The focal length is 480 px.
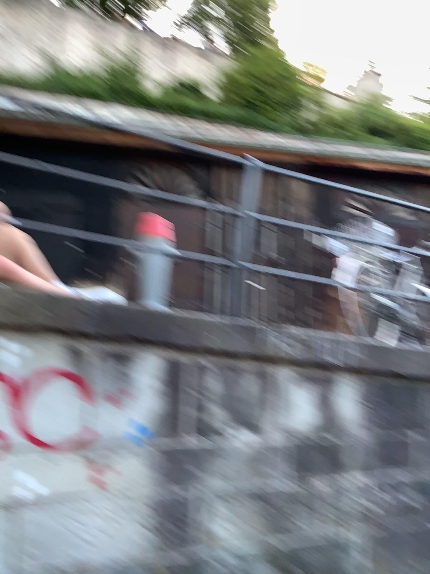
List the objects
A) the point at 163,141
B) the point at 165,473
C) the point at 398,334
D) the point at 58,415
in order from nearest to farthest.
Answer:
the point at 58,415
the point at 165,473
the point at 163,141
the point at 398,334

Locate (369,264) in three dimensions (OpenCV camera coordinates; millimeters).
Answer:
(1180, -123, 3619)

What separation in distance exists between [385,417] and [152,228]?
77.5 inches

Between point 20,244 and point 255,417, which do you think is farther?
point 20,244

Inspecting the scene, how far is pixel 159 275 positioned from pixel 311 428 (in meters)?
1.48

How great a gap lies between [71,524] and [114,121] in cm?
194

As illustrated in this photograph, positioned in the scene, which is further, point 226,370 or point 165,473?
point 226,370

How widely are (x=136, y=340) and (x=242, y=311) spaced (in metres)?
0.68

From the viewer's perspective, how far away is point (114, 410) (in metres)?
2.19

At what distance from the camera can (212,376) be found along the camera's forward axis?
7.87 feet

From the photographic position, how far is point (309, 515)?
2.50 meters

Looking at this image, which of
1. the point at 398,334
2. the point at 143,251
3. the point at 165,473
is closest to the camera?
the point at 165,473

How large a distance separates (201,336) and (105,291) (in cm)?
52

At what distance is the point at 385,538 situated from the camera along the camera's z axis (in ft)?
8.72

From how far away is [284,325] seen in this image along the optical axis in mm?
2637

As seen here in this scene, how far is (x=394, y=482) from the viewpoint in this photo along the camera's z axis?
2.76 m

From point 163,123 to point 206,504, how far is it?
6.51ft

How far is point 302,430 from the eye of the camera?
2.56m

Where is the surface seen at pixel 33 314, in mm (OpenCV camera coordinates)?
(-785, 144, 2072)

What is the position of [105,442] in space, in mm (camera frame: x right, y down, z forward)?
(-492, 727, 2154)

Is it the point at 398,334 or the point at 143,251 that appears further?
the point at 143,251

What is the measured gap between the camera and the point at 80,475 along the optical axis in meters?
2.10

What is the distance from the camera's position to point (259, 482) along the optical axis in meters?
2.42
